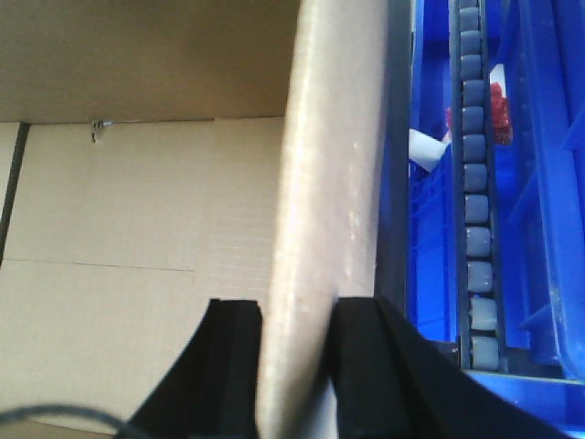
### For this photo, is the blue bin at [547, 183] or point [327, 31] closer to the camera?
point [327, 31]

### Is point [177, 335] further back in the scene than point [327, 267]? Reply YES or NO.
YES

### Measure the straight-line distance from the blue bin at [547, 183] to point [177, 335]. No need to be exact. Spell it out.
twenty-seven centimetres

### Let me know the depth of point [239, 250]. No need to be exact. Spell it out.
thirty-four centimetres

### What's the camera depth reading for point [575, 285]? No need to be exact. Spell it out.
twenty-seven centimetres

### need distance point [239, 250] to point [26, 316]
No need to be exact. Spell it out.
nineteen centimetres

### How much distance separates the camera from point [58, 209]? No need to be exact. Spell it out.
thirty-nine centimetres

